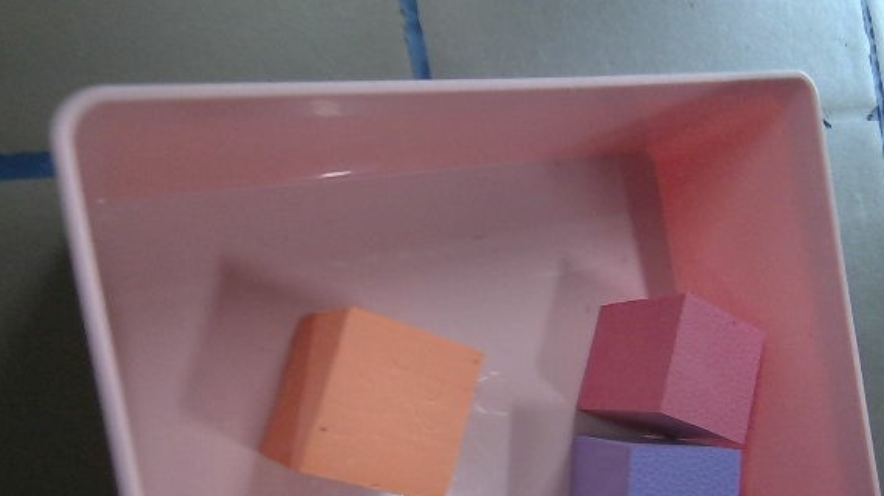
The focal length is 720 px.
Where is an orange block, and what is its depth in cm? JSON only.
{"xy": [376, 394], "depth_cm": 26.8}
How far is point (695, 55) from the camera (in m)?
0.45
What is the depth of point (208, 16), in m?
0.30
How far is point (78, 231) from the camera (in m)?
0.19
